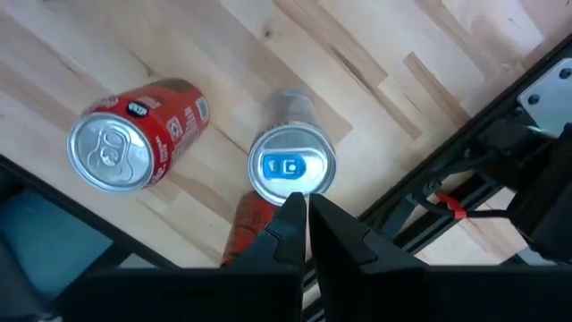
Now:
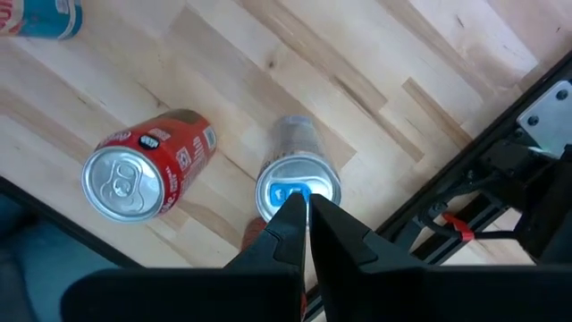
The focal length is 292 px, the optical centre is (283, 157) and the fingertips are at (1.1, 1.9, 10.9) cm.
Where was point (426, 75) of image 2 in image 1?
[429, 50]
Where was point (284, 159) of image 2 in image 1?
[279, 129]
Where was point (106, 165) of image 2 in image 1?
[93, 133]
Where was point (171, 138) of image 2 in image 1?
[161, 106]
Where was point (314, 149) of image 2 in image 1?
[309, 121]
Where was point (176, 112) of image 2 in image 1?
[167, 81]
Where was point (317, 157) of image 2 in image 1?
[313, 128]
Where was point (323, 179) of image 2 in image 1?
[318, 152]
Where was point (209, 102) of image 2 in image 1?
[202, 72]
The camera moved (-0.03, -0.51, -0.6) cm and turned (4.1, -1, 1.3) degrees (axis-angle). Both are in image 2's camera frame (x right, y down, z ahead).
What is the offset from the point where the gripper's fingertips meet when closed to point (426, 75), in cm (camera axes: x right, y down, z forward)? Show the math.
Match in image 1: (429, 50)
Lens distortion: small
Corrected for the turn = (429, 50) rotated by (-4.1, 1, -1.3) degrees = (430, 69)
Shift in y = 69 - 75 = -6 px, too small to triangulate
Estimated depth ~ 27.8 cm
Right of the camera ~ 13.8 cm
Down from the camera ~ -7.9 cm
Offset = (right, down, depth) - fingertips = (13.8, -7.9, 27.8) - (1.1, 1.9, 10.9) = (12.7, -9.8, 16.9) cm
Would the fingertips close on that exact spot? no
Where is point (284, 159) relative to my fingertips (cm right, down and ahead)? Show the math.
Match in image 1: (279, 129)
Lens distortion: small
Corrected for the turn = (279, 129) rotated by (-4.1, 1, -1.3) degrees = (284, 150)
Shift in y = 150 - 159 = -9 px, too small to triangulate
Estimated depth ~ 16.9 cm
Right of the camera = (x - centre x) * depth / focal length = (284 - 283) * 16.9 / 292 = 0.1 cm
Down from the camera = (y - centre y) * depth / focal length = (159 - 157) * 16.9 / 292 = 0.1 cm
Offset = (right, down, depth) - fingertips = (0.1, 0.1, 16.9) - (1.1, 1.9, 10.9) = (-1.0, -1.8, 6.0) cm
Would the fingertips close on that exact spot? no
